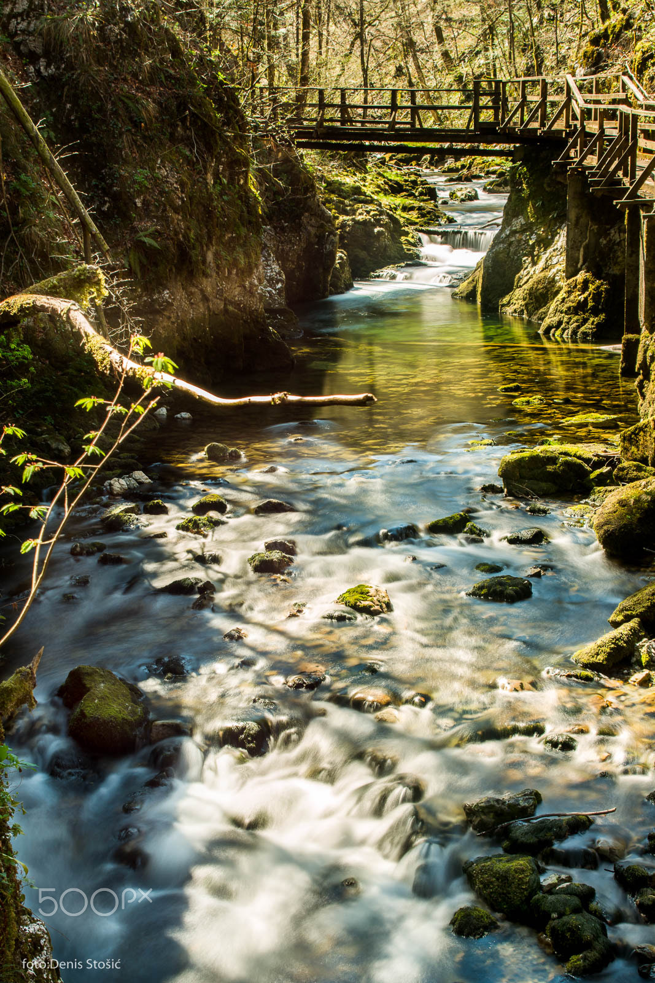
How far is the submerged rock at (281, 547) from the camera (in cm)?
860.9
